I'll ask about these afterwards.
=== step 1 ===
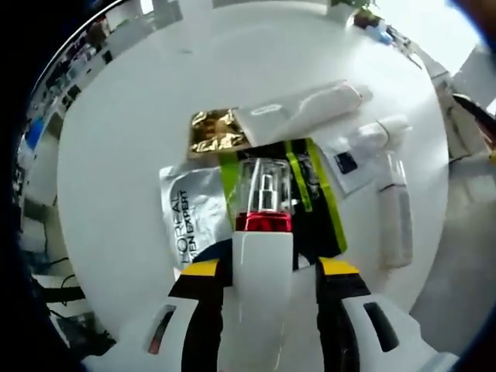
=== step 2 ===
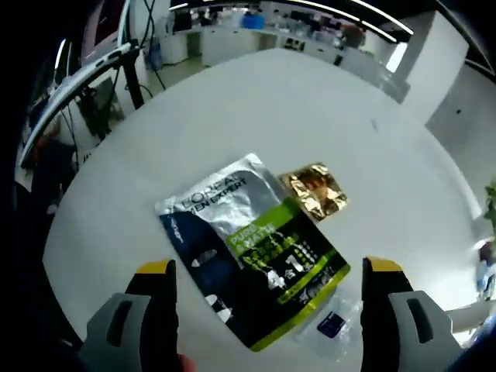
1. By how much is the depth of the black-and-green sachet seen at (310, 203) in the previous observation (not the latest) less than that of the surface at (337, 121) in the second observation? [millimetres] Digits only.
119
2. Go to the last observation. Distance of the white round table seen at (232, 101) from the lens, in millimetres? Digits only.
241
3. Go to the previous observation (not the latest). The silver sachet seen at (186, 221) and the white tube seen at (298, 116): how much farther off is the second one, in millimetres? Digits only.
21
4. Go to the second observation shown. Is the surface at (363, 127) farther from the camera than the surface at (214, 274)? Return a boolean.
True
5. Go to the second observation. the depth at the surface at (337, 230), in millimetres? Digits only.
153
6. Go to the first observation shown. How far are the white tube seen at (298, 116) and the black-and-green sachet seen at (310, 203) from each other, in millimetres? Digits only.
89
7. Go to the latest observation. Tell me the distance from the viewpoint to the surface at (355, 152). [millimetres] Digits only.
224
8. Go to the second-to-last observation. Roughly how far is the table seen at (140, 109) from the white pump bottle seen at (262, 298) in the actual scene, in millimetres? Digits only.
287
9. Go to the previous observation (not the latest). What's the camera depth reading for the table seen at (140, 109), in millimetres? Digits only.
177
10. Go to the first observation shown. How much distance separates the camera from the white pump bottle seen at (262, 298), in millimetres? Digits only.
84
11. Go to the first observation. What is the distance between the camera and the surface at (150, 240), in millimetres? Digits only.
129
